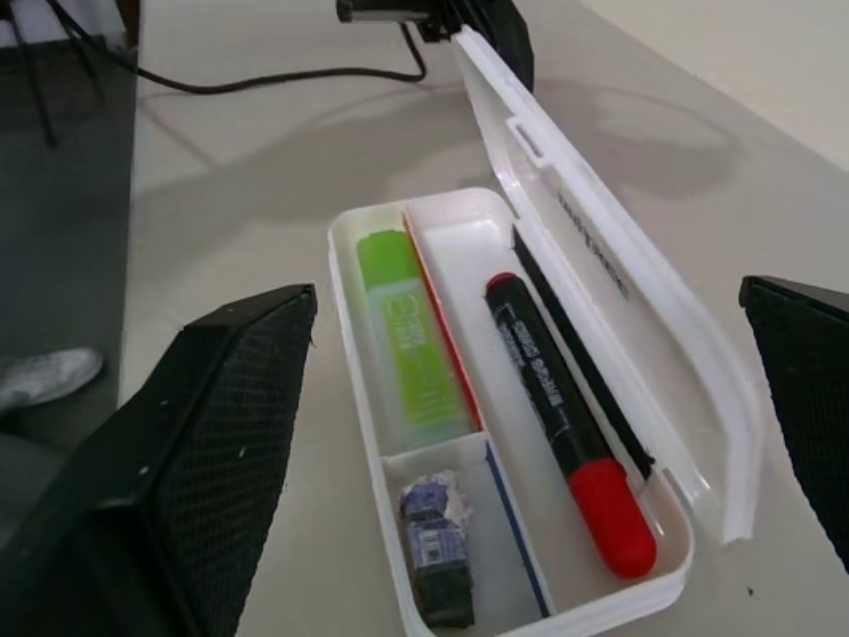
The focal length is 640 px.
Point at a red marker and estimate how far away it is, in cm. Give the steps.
Location: (564, 404)
Edge pixels: (546, 437), (593, 416)
Size in pixels = √((593 - 546)² + (437 - 416)²) = 51 px
Real size ≈ 1.7 cm
Distance = focal length × real size / size in pixels = 640 × 1.7 / 51 = 21.3 cm
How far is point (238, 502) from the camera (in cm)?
7.1
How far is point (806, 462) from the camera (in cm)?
8.3
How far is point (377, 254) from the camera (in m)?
0.273
